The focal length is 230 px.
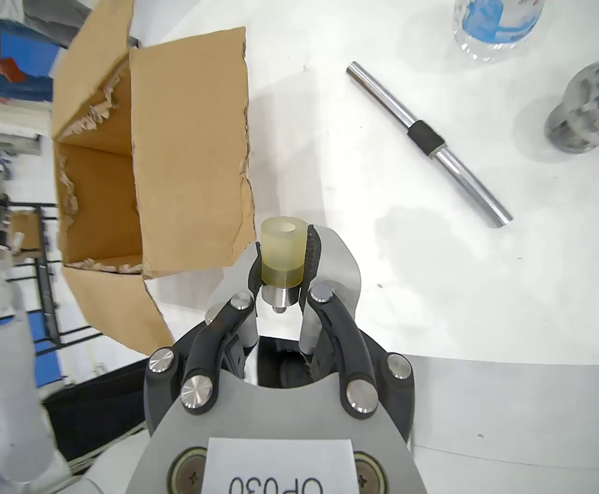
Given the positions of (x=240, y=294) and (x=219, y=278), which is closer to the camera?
(x=240, y=294)

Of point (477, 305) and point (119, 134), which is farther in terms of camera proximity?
point (119, 134)

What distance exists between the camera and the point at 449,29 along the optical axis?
7.87 inches

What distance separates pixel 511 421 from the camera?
0.663 m

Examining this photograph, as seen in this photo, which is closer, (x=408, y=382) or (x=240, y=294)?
(x=408, y=382)

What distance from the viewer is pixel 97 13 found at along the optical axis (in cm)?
25.3

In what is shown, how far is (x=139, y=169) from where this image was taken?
8.75 inches

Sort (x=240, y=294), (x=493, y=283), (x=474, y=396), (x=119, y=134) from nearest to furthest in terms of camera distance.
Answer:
(x=240, y=294), (x=493, y=283), (x=119, y=134), (x=474, y=396)

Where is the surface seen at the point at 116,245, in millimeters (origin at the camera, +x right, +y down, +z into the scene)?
(-365, 11, 470)

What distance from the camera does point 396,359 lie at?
0.229ft

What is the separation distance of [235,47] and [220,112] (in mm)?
62

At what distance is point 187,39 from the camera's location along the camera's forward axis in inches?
8.10

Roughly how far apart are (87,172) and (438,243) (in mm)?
590

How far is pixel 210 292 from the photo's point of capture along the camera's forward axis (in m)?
0.428

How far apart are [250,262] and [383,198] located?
198mm

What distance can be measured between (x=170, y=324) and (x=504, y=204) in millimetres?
618

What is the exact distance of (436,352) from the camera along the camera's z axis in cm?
23.0

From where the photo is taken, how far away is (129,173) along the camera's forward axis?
18.96 inches

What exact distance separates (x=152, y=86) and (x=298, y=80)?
0.180 meters

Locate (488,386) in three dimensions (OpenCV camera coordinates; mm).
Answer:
(698, 505, 702)

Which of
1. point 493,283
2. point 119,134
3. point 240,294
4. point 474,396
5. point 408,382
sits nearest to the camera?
point 408,382

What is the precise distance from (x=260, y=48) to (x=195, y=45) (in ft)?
0.526

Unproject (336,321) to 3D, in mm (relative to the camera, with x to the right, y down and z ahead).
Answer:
(17, 28, 77)
